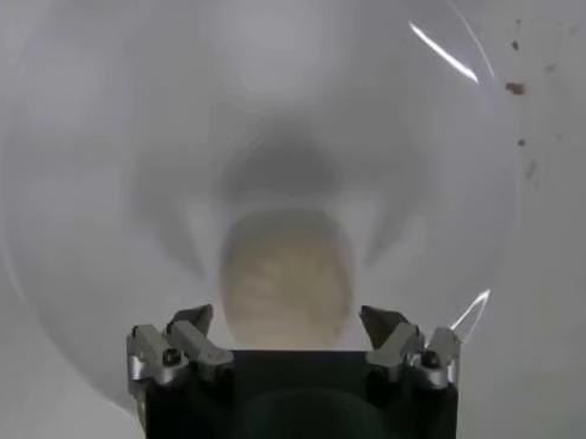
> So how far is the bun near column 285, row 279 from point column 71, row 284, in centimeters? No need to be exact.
The distance separating the bun near column 285, row 279 and point column 71, row 284 is roughly 13 cm.
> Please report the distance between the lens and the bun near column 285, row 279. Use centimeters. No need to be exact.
Relative to the camera, the bun near column 285, row 279 sits at a depth of 25 cm.
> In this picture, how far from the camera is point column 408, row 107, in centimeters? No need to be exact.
The camera is separated from point column 408, row 107 by 27 cm.
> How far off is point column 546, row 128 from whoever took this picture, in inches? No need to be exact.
The distance from the camera to point column 546, row 128 is 12 in.
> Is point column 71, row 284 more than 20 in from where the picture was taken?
no
